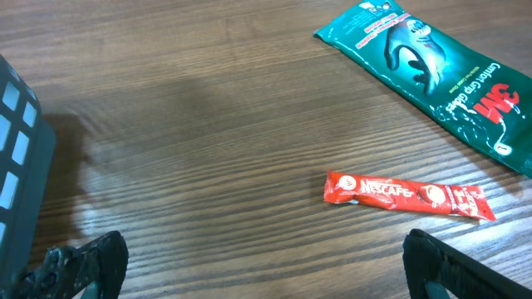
Distance the end effector must still advance to draw level with the red sachet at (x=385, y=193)? (in m) Answer in JSON. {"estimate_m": 0.133}
Horizontal and vertical move so the jaws point at the green packet? (in m) Answer in JSON. Use signs: + is right and up. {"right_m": 0.226, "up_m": 0.000}
Please say whether the red sachet lies to the right of the robot's hand. Answer in JSON. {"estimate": true}
How much farther forward along the approach axis is the green packet than the fingertips? (in m) Answer in JSON. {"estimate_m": 0.232}
